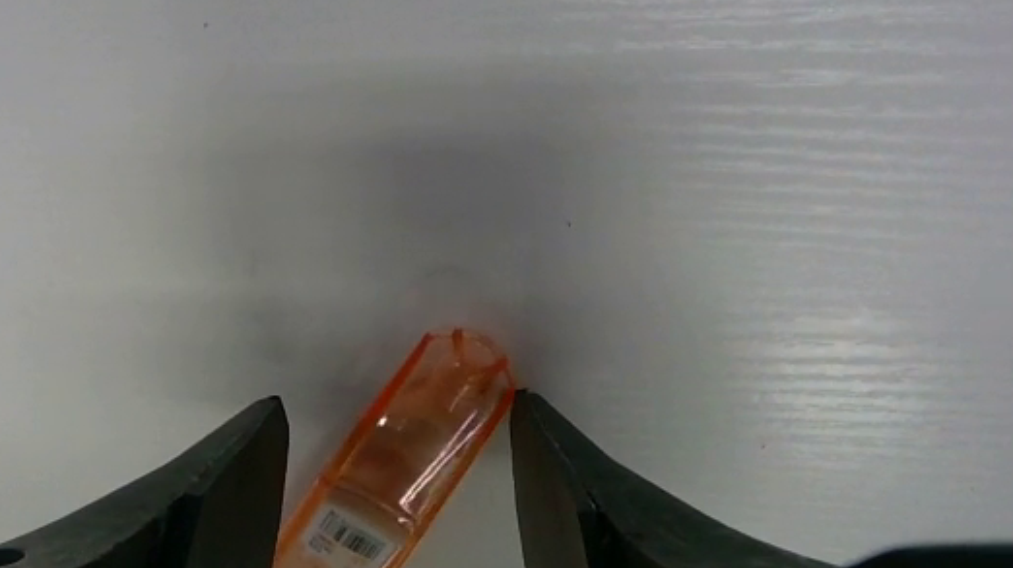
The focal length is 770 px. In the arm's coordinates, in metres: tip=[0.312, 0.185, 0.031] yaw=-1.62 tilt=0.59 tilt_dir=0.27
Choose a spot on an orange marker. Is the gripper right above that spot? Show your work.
Orange marker: at (418, 437)
Going straight down, the gripper lands at: (400, 411)
Offset right in the picture ≈ 0.003 m
Offset up in the picture ≈ -0.004 m
Picture right, in the arm's axes = (cos(yaw), sin(yaw)) = (cos(-1.62), sin(-1.62)) = (-0.049, -0.999)
Picture up, in the arm's axes = (-sin(yaw), cos(yaw)) = (0.999, -0.049)
Move = offset right · picture right + offset up · picture up = 0.003 · (-0.049, -0.999) + (-0.004) · (0.999, -0.049) = (-0.004, -0.003) m
New position = tip + move = (0.312, 0.185) + (-0.004, -0.003) = (0.308, 0.182) m
Distance to move = √((-0.004)² + (-0.003)²) = 0.005 m
Lined up (within 0.02 m)? 0.005 < 0.02, so yes
